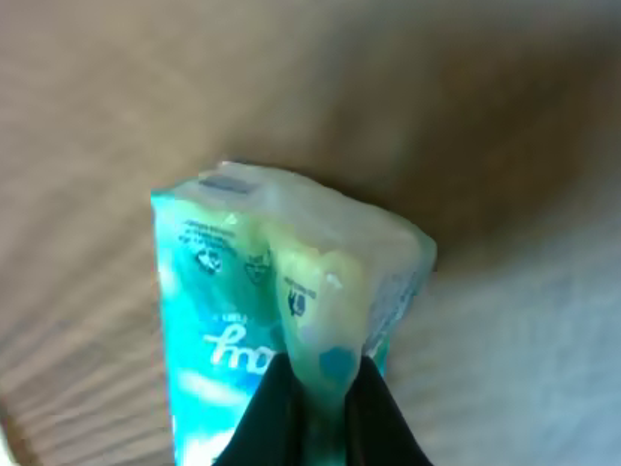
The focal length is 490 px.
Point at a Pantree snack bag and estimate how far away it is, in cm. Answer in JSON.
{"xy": [293, 266], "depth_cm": 8.0}
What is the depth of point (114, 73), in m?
0.124
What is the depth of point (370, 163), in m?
0.108
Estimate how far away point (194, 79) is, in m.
0.117
